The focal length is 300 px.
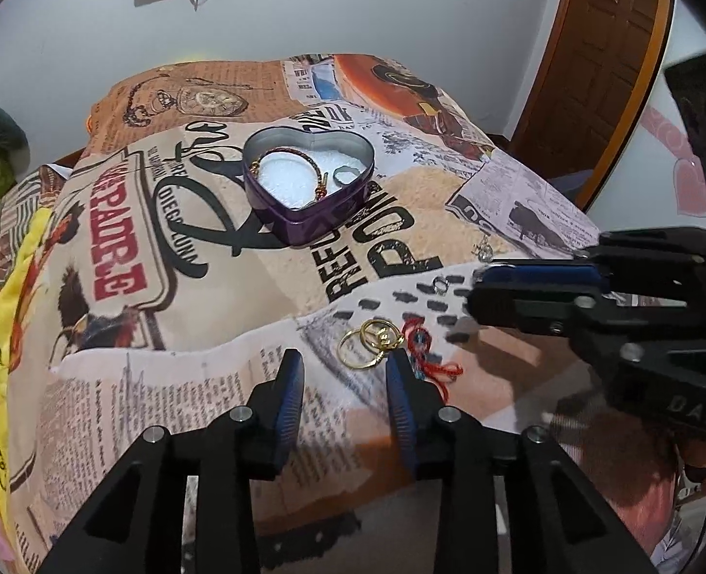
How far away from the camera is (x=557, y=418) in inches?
3.88

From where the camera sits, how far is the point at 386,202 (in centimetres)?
20.4

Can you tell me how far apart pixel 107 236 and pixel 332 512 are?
0.222 meters

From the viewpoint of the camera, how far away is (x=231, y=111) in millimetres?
392

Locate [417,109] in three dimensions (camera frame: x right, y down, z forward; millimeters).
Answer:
(131, -355, 514)

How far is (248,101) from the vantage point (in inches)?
17.38

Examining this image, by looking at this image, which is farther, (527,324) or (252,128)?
(252,128)

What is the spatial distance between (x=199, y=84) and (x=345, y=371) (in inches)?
23.31

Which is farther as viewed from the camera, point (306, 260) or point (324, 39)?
point (324, 39)

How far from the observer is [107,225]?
16.7cm

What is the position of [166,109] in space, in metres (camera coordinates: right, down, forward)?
(-0.298, -0.284, 0.346)

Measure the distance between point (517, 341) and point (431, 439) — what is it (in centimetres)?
8.8

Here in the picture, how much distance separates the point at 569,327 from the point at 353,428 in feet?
0.276

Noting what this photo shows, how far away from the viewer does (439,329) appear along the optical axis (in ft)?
0.457

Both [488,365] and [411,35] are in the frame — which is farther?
[411,35]

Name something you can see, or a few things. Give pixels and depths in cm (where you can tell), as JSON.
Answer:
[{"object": "gold hoops", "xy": [369, 343]}, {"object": "red thread bracelet", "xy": [425, 361]}, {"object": "bedspread", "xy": [151, 260], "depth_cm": 16.6}]

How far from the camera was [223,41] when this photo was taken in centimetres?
82.3

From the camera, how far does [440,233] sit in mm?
180
